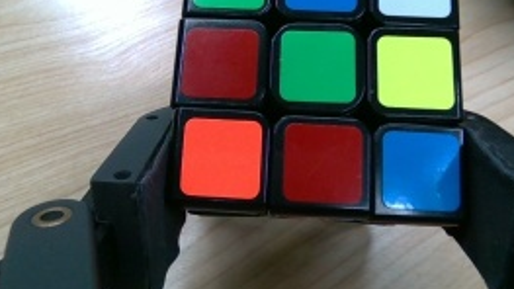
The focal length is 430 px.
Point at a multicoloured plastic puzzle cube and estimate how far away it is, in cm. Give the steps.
Location: (315, 94)
Edge pixels: (175, 76), (460, 87)
Apparent size = √((460 - 175)² + (87 - 76)²) = 285 px
True size ≈ 6.0 cm
Distance = focal length · true size / apparent size = 430 · 6.0 / 285 = 9.1 cm
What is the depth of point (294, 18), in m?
0.09
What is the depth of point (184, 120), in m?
0.09
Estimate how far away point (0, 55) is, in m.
0.17
